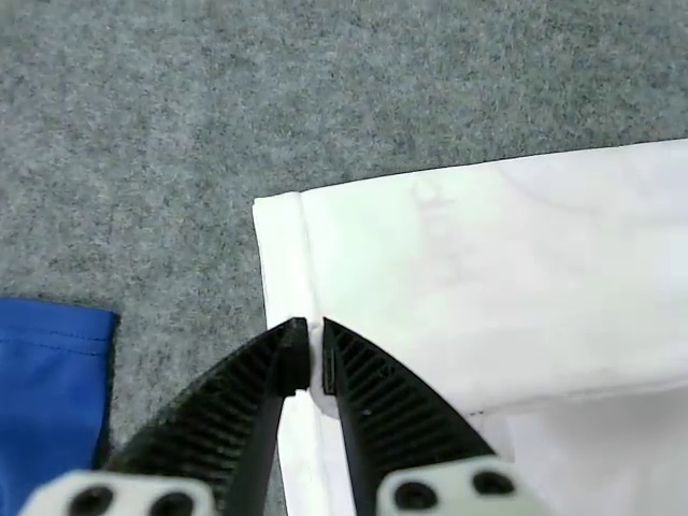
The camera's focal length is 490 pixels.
Prompt: Could you tell me how far apart the surface at (546, 33) and the surface at (416, 240) really are?
Response: 11.0 centimeters

Prompt: Assess if the surface at (369, 76) is at a larger distance from the camera than the surface at (416, 240). (yes/no)
Response: yes

Prompt: how far the surface at (361, 386) from the surface at (81, 43)
Response: 19.8 centimeters

